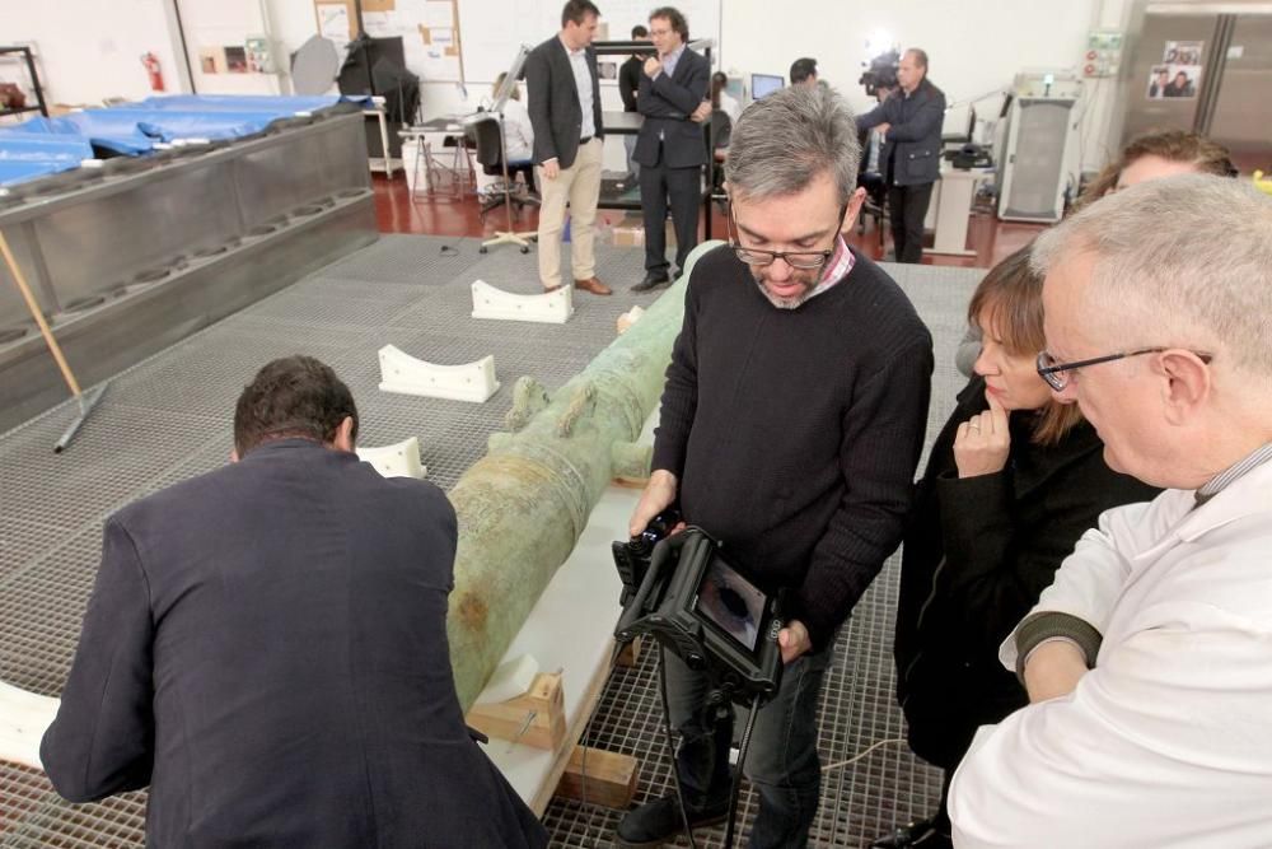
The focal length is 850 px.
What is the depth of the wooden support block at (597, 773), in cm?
208.0
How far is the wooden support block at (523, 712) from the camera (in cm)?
197.0
